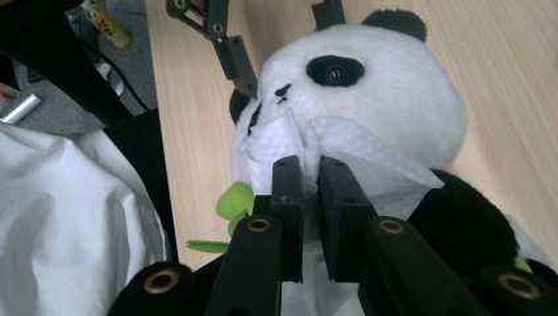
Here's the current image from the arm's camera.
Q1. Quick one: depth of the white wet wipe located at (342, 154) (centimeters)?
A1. 11 cm

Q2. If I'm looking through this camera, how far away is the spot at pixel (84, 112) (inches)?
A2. 42 in

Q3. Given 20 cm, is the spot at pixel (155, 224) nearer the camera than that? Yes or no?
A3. No

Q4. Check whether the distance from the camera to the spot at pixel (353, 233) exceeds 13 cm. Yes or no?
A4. No

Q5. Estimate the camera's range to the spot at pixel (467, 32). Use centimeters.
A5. 25 cm

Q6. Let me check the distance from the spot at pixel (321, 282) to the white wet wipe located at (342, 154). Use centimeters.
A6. 5 cm

